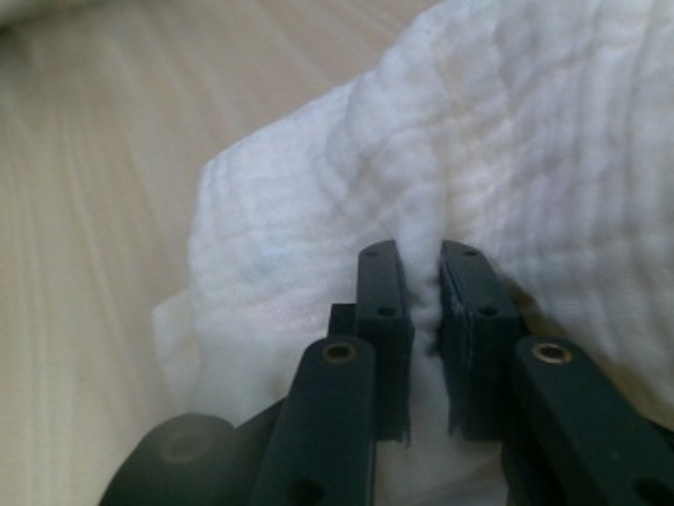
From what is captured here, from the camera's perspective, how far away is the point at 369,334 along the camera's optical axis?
0.246 feet

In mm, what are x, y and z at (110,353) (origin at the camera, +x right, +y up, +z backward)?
(-68, -30, -145)

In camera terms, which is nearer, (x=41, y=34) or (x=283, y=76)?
(x=283, y=76)

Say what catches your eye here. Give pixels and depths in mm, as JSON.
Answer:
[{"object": "cloth", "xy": [563, 159], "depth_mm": 90}]

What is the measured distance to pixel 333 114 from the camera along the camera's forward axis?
0.151 meters

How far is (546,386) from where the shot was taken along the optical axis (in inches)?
2.29

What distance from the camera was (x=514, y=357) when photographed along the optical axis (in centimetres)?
6.7

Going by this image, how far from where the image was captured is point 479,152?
0.115 meters

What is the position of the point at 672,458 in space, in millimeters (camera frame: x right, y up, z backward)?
(36, -22, -45)

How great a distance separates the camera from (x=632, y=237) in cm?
7.7

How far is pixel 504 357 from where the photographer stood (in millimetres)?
72

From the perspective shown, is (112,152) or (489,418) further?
(112,152)

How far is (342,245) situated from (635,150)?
6.9 centimetres

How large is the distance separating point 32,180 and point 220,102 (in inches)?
3.56

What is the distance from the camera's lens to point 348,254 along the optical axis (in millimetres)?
118

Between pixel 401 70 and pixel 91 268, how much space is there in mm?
124

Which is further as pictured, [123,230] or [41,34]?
[41,34]

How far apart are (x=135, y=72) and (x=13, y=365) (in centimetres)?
14.2
